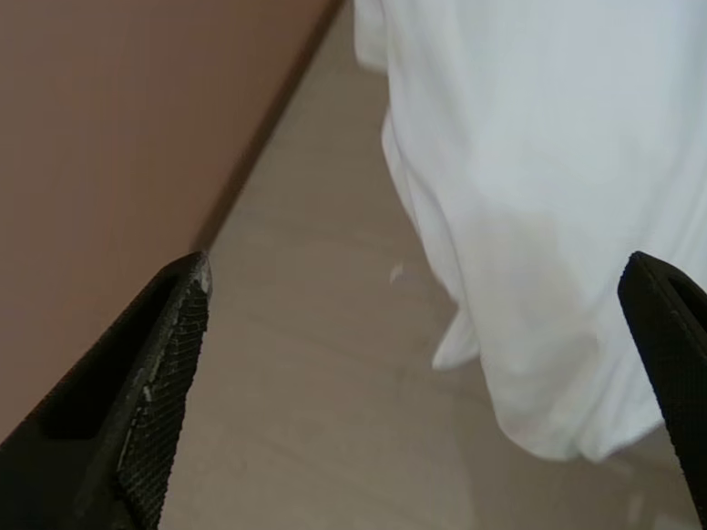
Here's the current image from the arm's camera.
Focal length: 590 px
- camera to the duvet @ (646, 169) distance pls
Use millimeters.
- Roughly 284 mm from the viewpoint.
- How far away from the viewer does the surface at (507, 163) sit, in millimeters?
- Maybe 309 mm.
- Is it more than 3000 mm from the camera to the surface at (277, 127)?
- No
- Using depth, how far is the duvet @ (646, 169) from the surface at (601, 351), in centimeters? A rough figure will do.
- Close to 9 cm.
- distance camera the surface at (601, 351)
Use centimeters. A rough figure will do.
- That's 29 cm.
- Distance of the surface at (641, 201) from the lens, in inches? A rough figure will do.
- That's 11 in.
